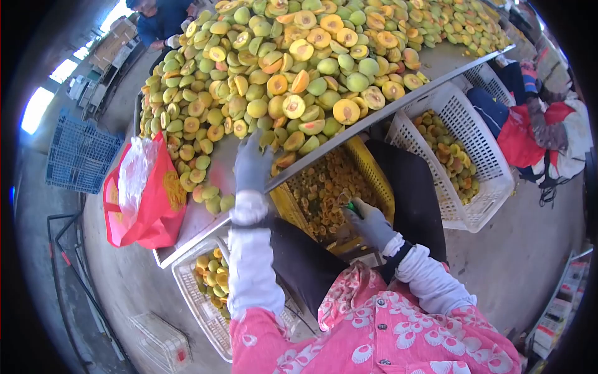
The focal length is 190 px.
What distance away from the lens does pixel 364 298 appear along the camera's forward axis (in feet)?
1.294

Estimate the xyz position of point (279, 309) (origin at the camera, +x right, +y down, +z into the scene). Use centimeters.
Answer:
(-5.1, 20.7, 30.4)

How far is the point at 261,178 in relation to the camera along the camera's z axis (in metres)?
0.354

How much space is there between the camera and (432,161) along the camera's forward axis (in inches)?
21.04

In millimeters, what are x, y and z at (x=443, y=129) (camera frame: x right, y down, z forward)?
(665, -323, 721)

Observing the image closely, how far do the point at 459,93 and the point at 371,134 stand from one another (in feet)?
1.580

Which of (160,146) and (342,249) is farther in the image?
(342,249)

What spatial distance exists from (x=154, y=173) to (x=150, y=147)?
0.104m

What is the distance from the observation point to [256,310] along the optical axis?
257mm

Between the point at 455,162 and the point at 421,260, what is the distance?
2.085ft

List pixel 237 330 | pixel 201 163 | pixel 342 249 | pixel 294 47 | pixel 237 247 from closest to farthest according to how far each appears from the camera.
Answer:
pixel 237 330 < pixel 237 247 < pixel 294 47 < pixel 201 163 < pixel 342 249

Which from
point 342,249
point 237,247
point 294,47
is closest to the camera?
point 237,247

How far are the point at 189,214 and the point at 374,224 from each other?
22.11 inches

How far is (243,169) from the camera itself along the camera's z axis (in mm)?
362

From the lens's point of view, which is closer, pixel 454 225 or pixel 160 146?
pixel 160 146

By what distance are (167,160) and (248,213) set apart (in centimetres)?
38.9

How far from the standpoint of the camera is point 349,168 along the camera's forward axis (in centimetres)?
83.8

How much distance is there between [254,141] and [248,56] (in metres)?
0.282

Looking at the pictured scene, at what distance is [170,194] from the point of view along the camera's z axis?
1.417 ft

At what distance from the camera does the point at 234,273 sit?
0.977 feet

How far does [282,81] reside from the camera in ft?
1.462

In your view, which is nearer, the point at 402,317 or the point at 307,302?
the point at 402,317

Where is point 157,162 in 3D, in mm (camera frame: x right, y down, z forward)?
(-392, -86, 386)
